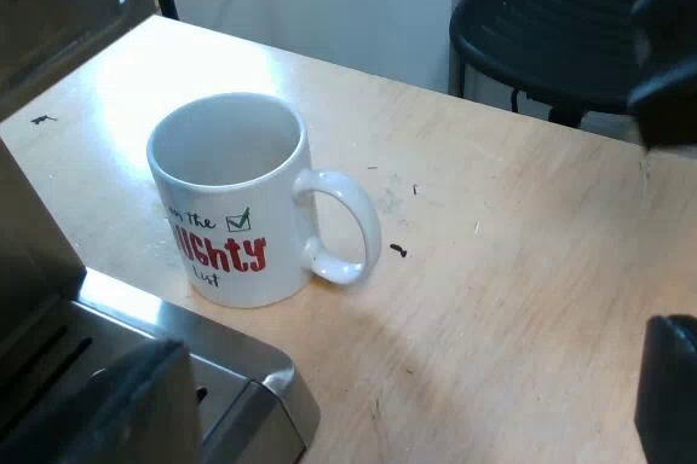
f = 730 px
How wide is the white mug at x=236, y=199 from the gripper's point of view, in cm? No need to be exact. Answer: 9
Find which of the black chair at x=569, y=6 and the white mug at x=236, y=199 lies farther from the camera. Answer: black chair
